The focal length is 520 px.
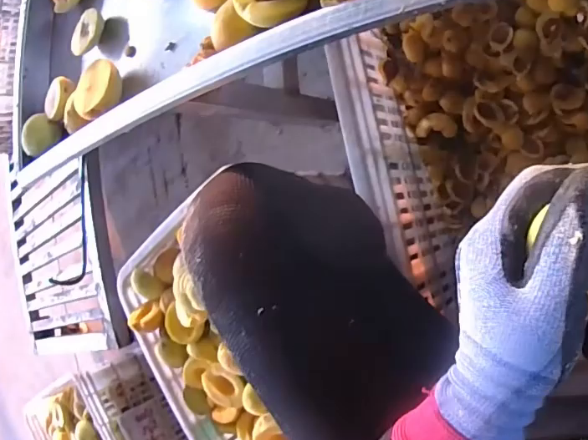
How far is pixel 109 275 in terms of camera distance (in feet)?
3.493

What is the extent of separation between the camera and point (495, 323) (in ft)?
0.672

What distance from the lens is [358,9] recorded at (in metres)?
0.322

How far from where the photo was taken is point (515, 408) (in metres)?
0.211

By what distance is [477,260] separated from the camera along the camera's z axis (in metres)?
0.217

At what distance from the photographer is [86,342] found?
4.762ft

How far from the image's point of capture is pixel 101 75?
0.538 metres

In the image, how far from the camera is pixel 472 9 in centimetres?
52.2
